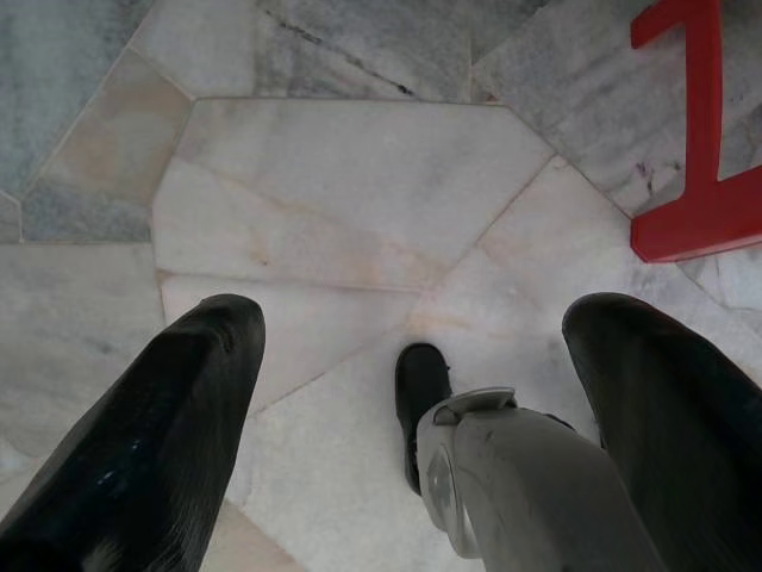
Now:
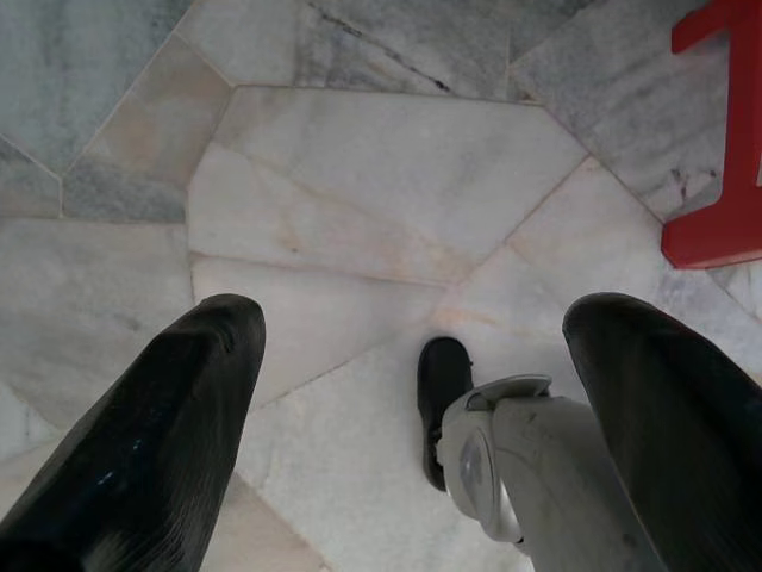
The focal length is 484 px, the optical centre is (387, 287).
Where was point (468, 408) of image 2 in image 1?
[435, 422]
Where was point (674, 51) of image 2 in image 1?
[634, 47]
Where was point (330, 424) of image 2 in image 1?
[310, 437]
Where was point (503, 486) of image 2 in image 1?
[464, 505]
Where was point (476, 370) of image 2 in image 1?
[454, 374]
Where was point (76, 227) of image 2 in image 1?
[39, 250]
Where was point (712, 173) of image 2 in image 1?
[676, 166]
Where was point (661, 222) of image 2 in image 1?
[629, 217]
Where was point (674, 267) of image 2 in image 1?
[644, 261]
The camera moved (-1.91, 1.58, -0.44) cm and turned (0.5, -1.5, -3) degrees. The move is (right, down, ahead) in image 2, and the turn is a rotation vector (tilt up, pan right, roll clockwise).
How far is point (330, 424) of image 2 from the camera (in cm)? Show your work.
In image 1: (310, 437)
Lens distortion: small
With the camera's turn undone = (310, 437) rotated by (-0.5, 1.5, 3) degrees = (315, 437)
Parallax in x = 315 - 330 = -15 px
Pixels from centre = 315 - 387 = -72 px
Depth = (focal length * move right - pixels from centre * move ahead) / parallax = (484 * (-1.91) - (-72) * (-0.44)) / (-15) = (-924.44 - 31.68) / (-15) = -956.12 / (-15) = 63.7 cm
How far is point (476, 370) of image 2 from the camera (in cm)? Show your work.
In image 1: (454, 374)
Lens distortion: small
With the camera's turn undone = (454, 374) rotated by (-0.5, 1.5, 3) degrees = (462, 382)
Parallax in x = 462 - 476 = -14 px
Pixels from centre = 462 - 387 = 75 px
Depth = (focal length * move right - pixels from centre * move ahead) / parallax = (484 * (-1.91) - 75 * (-0.44)) / (-14) = (-924.44 - (-33)) / (-14) = -891.44 / (-14) = 63.7 cm
